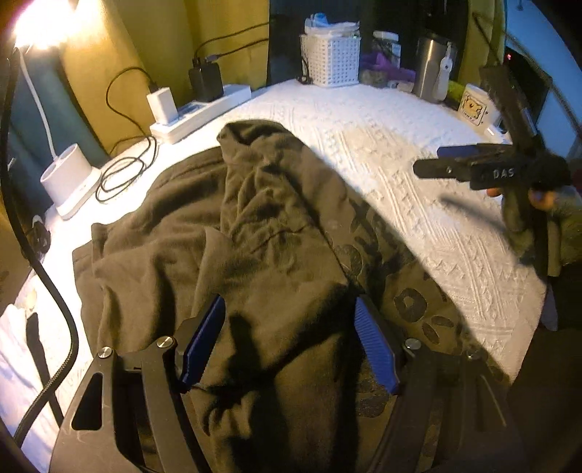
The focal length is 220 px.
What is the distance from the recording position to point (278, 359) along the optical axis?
0.106 metres

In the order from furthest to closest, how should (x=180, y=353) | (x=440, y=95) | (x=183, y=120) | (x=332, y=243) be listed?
(x=440, y=95), (x=183, y=120), (x=332, y=243), (x=180, y=353)

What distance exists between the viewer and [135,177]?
244 mm

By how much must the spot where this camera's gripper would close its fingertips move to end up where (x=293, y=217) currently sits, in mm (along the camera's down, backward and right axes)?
(-52, -27, 2)

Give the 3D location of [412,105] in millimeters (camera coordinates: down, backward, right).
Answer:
(-262, -327, 238)

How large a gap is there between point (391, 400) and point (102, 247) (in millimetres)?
277

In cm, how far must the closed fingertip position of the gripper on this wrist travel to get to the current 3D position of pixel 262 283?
1.9

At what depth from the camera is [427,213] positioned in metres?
0.191

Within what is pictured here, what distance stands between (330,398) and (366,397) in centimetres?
2.6

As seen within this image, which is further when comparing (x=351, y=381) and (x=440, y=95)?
(x=440, y=95)

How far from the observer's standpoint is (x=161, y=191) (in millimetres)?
179

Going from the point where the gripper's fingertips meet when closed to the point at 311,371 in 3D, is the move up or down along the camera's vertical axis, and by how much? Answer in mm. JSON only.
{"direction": "down", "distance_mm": 34}

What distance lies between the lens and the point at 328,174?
18.8cm

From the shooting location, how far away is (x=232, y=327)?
0.383ft

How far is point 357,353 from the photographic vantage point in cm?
11.8

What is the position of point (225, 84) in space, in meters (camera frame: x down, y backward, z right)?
(-0.308, -0.349, -0.127)

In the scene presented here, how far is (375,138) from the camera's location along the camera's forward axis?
0.261 metres

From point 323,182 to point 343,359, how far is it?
0.137m

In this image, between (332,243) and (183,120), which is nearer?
(332,243)

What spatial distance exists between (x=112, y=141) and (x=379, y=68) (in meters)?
0.557

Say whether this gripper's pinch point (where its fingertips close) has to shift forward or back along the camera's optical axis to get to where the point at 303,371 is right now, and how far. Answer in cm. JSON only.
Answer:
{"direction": "back", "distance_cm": 2.6}

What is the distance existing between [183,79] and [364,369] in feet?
1.493

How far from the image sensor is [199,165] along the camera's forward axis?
0.642ft

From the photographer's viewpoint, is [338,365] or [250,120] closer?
[338,365]

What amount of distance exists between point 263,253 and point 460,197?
232 mm

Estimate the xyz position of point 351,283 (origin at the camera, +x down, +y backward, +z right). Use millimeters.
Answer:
(25, -131, 37)

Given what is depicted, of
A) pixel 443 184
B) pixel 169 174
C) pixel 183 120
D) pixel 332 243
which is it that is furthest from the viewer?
pixel 183 120
